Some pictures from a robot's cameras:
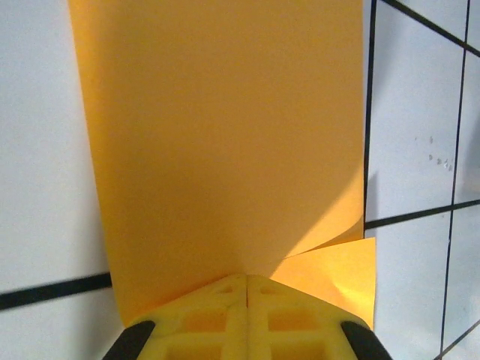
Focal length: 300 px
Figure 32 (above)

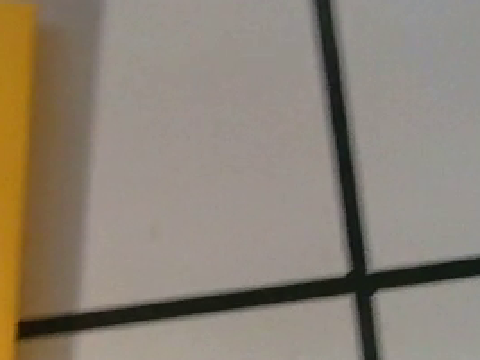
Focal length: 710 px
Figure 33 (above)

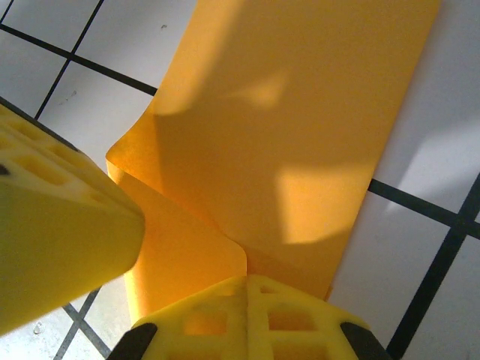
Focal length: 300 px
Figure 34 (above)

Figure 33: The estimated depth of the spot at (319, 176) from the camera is 5.3 inches.
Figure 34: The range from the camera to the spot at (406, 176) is 3.4 inches.
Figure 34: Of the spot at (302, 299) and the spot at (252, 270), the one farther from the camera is the spot at (252, 270).
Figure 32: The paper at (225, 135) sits 3.4 inches from the camera.
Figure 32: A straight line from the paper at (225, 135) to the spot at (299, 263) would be 2.1 inches long.
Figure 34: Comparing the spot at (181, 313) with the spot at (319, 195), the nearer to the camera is the spot at (181, 313).
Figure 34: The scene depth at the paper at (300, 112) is 4.1 inches.
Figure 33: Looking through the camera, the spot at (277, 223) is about 5.3 inches away.
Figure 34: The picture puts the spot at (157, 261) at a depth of 4.3 inches.
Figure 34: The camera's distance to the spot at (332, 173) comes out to 3.7 inches.
